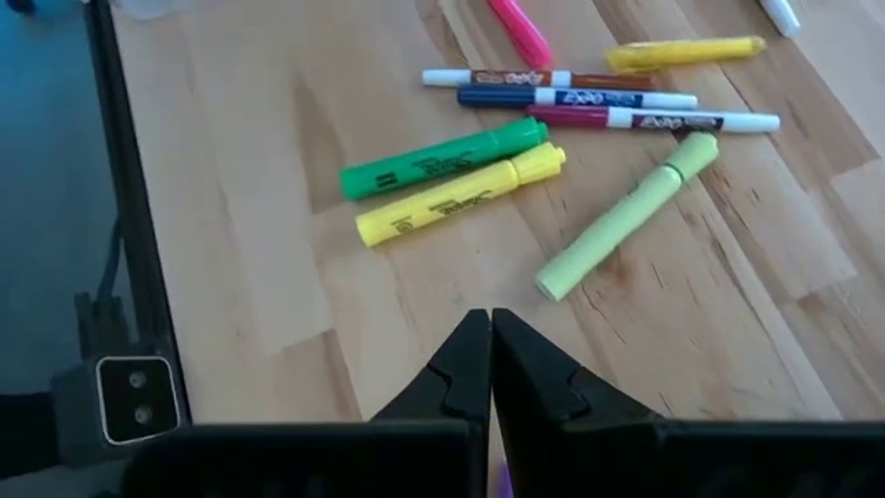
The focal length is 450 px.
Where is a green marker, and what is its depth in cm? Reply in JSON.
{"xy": [468, 152], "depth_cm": 25.2}
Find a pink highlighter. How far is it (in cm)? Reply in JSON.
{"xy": [527, 39], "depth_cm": 27.4}
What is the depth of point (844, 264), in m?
0.224
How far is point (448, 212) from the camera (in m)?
0.251
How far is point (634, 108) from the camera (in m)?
0.253
